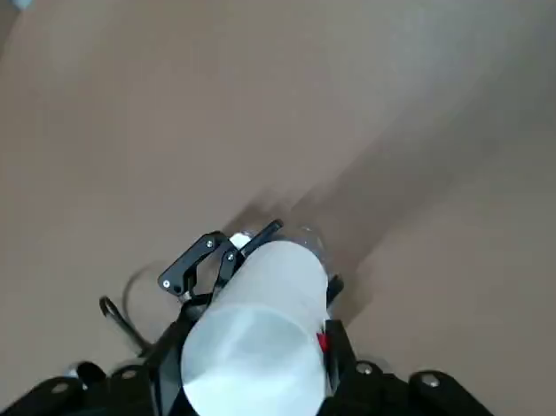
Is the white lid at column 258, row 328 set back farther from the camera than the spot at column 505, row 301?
no
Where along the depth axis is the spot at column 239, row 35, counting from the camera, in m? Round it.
0.29 m
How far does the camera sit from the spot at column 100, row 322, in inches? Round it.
14 in
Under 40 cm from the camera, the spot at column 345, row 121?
yes
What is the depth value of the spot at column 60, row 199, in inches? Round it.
14 in
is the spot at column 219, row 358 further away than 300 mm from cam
no
